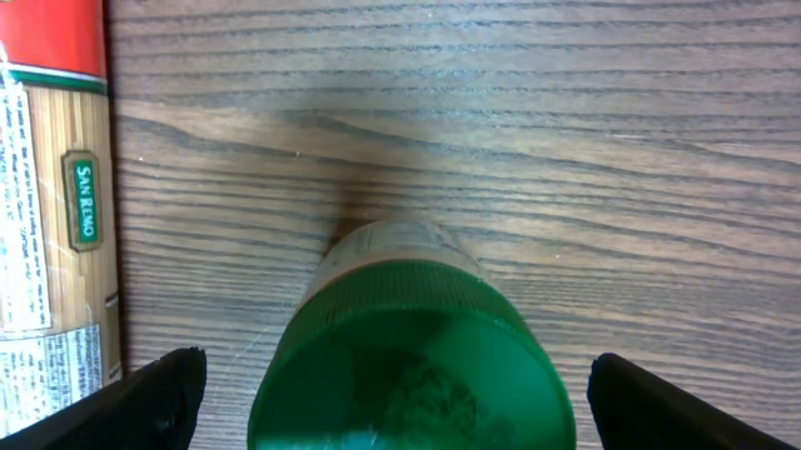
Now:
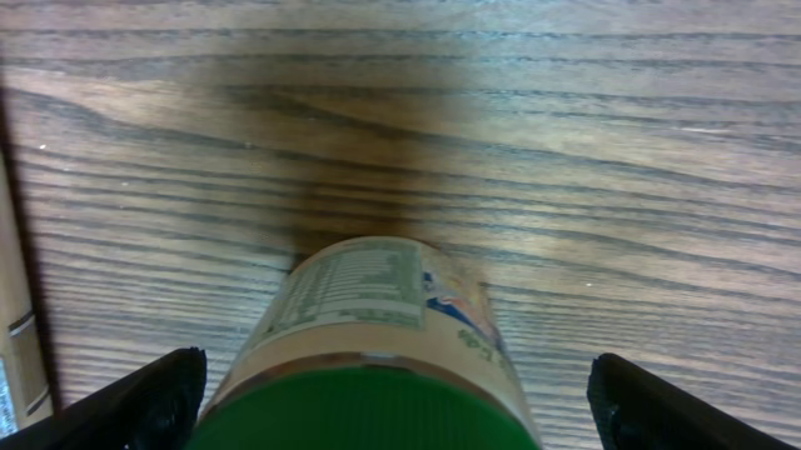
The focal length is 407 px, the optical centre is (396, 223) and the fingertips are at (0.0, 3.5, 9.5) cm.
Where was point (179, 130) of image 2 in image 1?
[246, 143]
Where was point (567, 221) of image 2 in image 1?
[537, 206]
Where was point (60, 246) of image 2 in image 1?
[145, 238]
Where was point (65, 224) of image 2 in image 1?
[151, 219]
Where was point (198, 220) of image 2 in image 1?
[255, 213]
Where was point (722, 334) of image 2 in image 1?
[662, 293]
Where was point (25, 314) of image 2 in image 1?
[113, 293]
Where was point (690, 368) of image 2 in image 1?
[642, 323]
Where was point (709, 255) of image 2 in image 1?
[644, 230]
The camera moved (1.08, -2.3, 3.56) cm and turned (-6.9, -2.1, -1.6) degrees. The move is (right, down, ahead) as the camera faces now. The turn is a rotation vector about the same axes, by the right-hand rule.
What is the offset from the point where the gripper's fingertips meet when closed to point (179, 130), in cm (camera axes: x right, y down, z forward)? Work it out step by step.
In image 1: (246, 143)
Lens distortion: small
Corrected for the turn = (246, 143) rotated by (6.9, 2.1, 1.6) degrees = (261, 88)
Parallax in x = 261 - 179 = 82 px
Pixels from centre = 261 - 396 = -135 px
Depth = (focal length * move right - pixels from centre * move ahead) / parallax = (407 * 1.08 - (-135) * 3.56) / 82 = (439.56 - (-480.6)) / 82 = 920.16 / 82 = 11.2 cm
Right of the camera = (x - centre x) * depth / focal length = (179 - 396) * 11.2 / 407 = -6.0 cm
Down from the camera = (y - centre y) * depth / focal length = (130 - 223) * 11.2 / 407 = -2.6 cm
Offset = (right, down, depth) - fingertips = (-6.0, -2.6, 11.2) - (0.0, 3.5, 9.5) = (-6.0, -6.1, 1.7) cm
If I closed now, would that point be between the fingertips? no
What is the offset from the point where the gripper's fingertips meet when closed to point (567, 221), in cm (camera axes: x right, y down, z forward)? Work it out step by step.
In image 1: (537, 206)
Lens distortion: small
Corrected for the turn = (537, 206) rotated by (6.9, 2.1, 1.6) degrees = (557, 160)
Parallax in y = 160 - 221 = -61 px
Pixels from centre = 160 - 223 = -63 px
Depth = (focal length * move down - pixels from centre * move ahead) / parallax = (407 * (-2.3) - (-63) * 3.56) / (-61) = (-936.1 - (-224.28)) / (-61) = -711.82 / (-61) = 11.7 cm
Right of the camera = (x - centre x) * depth / focal length = (567 - 396) * 11.7 / 407 = 4.9 cm
Down from the camera = (y - centre y) * depth / focal length = (221 - 223) * 11.7 / 407 = -0.1 cm
Offset = (right, down, depth) - fingertips = (4.9, -0.1, 11.7) - (0.0, 3.5, 9.5) = (4.9, -3.6, 2.2) cm
If I closed now, would that point be between the fingertips? no
